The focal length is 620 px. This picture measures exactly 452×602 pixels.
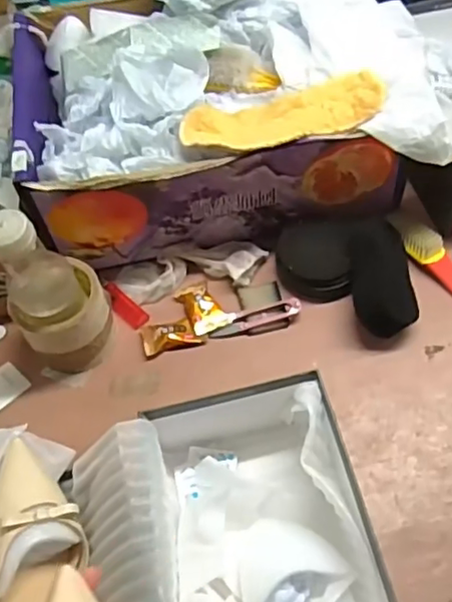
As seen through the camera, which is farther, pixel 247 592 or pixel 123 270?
pixel 123 270

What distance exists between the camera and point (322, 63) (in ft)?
2.108

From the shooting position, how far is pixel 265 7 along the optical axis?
68.9 cm

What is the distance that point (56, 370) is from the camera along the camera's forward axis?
2.136ft

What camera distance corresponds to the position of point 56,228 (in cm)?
64.2

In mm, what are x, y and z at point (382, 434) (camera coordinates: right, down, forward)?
(147, 126, 579)

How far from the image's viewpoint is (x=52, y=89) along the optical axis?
0.805 metres

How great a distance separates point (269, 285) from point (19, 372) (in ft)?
0.913

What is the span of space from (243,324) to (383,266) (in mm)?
156

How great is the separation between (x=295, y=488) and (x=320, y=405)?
87 mm

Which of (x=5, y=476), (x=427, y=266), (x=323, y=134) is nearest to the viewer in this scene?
(x=5, y=476)

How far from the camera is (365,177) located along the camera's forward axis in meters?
0.665

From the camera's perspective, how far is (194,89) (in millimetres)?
643

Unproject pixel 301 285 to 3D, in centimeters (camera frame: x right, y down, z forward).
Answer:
(8.1, -1.6, 66.9)

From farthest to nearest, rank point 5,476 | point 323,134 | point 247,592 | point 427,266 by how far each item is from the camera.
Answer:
1. point 427,266
2. point 323,134
3. point 5,476
4. point 247,592

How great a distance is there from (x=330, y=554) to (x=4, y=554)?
0.823 feet

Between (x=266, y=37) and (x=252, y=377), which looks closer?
(x=252, y=377)

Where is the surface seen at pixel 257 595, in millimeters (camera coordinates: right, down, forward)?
(24, 226, 474)

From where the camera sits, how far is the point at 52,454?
0.549 metres

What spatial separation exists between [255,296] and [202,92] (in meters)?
0.220

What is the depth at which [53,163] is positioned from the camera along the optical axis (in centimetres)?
61.8

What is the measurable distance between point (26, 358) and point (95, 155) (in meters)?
0.220

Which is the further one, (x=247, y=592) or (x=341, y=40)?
(x=341, y=40)
